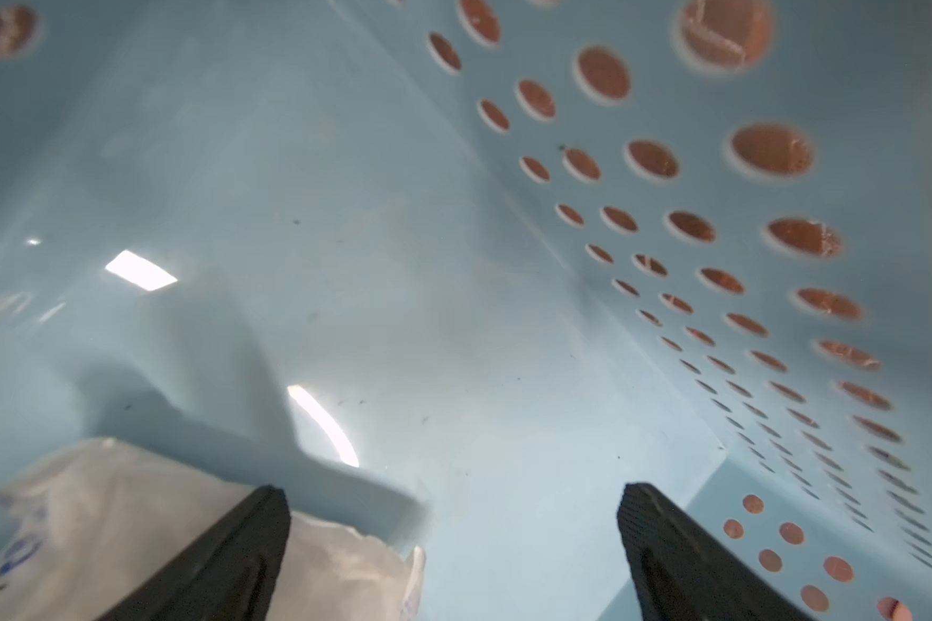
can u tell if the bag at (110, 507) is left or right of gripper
Left

